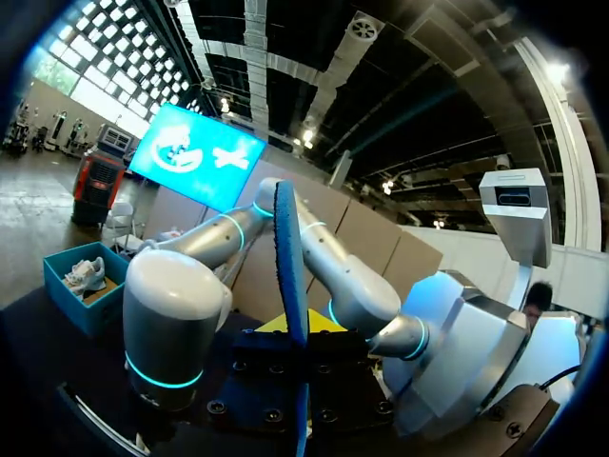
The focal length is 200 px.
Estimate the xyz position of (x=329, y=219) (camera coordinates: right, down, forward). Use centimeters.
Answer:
(29.6, -15.1, 221.6)

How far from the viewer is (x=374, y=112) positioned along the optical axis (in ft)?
17.238

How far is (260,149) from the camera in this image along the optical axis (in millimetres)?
1469

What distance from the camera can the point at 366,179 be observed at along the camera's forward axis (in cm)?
849.4

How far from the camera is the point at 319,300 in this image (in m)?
2.212

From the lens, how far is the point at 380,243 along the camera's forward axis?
2273 millimetres

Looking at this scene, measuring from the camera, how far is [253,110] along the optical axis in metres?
7.498

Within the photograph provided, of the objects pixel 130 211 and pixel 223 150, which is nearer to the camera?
pixel 223 150

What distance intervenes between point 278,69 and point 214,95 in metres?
4.303

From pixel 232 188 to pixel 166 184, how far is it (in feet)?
1.821

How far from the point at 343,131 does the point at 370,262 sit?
6.282 meters

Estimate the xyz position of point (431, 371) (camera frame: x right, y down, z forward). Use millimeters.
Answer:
(288, 311, 301)

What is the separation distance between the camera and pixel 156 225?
2.110 meters

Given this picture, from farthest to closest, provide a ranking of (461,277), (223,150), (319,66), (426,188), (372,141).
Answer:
(426,188) > (372,141) > (319,66) > (223,150) > (461,277)

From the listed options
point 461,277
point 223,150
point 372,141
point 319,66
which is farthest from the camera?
point 372,141

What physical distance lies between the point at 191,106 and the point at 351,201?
8926 mm

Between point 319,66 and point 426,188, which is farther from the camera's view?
point 426,188

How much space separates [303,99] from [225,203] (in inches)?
256.36

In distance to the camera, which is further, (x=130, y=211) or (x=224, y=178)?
(x=130, y=211)

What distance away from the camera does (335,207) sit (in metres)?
2.213

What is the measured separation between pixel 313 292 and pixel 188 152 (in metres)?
1.878

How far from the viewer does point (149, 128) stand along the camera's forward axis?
1136 mm

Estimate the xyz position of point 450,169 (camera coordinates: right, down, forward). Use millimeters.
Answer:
(4999, -2140, 5235)
